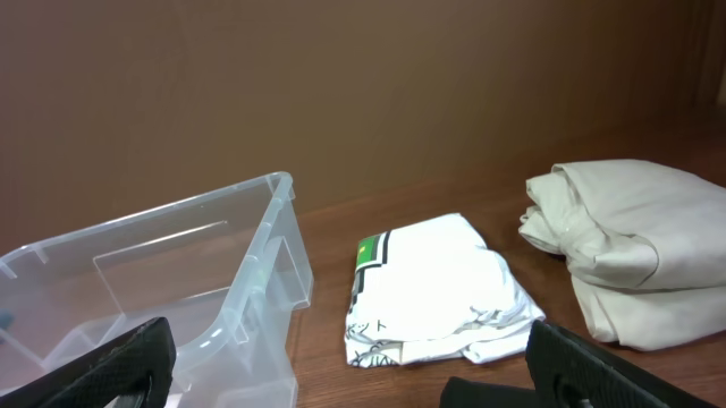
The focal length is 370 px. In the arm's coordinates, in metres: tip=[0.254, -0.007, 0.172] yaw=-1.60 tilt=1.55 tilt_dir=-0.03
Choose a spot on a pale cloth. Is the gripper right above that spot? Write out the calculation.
Pale cloth: pixel (626, 214)
Spot straight below the gripper: below the image
Gap right in the image ≈ 0.193 m
Gap up in the image ≈ 0.199 m
Image right, in the arm's axes = (cos(yaw), sin(yaw)) = (cos(-1.60), sin(-1.60)) = (-0.029, -1.000)
Image up, in the arm's axes = (-sin(yaw), cos(yaw)) = (1.000, -0.029)
Move = gap right × image right + gap up × image up = 0.193 × (-0.029, -1.000) + 0.199 × (1.000, -0.029) = (0.193, -0.199) m
Goal = tip + move = (0.254, -0.007) + (0.193, -0.199) = (0.447, -0.206) m
Length of the move = √(0.193² + (-0.199)²) = 0.277 m
Lined up (within 0.02 m)? 0.277 ≥ 0.02, so no
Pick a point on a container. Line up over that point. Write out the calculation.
Container: pixel (197, 262)
Spot straight below the gripper: below the image
Gap right in the image ≈ -0.256 m
Gap up in the image ≈ 0.320 m
Image right, in the arm's axes = (cos(yaw), sin(yaw)) = (cos(-1.60), sin(-1.60)) = (-0.029, -1.000)
Image up, in the arm's axes = (-sin(yaw), cos(yaw)) = (1.000, -0.029)
Move = gap right × image right + gap up × image up = -0.256 × (-0.029, -1.000) + 0.320 × (1.000, -0.029) = (0.327, 0.247) m
Goal = tip + move = (0.254, -0.007) + (0.327, 0.247) = (0.581, 0.240) m
Length of the move = √(0.327² + 0.247²) = 0.410 m
Lined up to begin with (within 0.02 m)? 0.410 ≥ 0.02, so no
